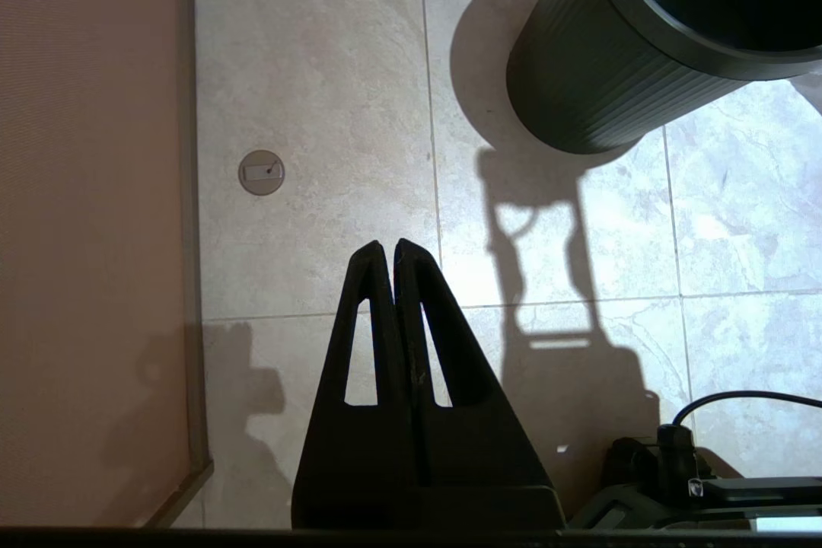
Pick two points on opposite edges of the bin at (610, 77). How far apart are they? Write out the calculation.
Physical span: about 29.3 cm
Endpoints: (506, 77), (794, 77)
Span in pixels = 794 - 506 = 288 px
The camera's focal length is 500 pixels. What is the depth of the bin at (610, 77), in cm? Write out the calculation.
Depth = focal length * physical span / span in pixels = 500 * 29.3 / 288 = 50.9 cm
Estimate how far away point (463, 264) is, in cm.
63.1
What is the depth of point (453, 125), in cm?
64.3
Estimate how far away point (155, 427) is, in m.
0.481
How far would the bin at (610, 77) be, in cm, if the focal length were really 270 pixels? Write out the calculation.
Depth = focal length * physical span / span in pixels = 270 * 29.3 / 288 = 27.5 cm
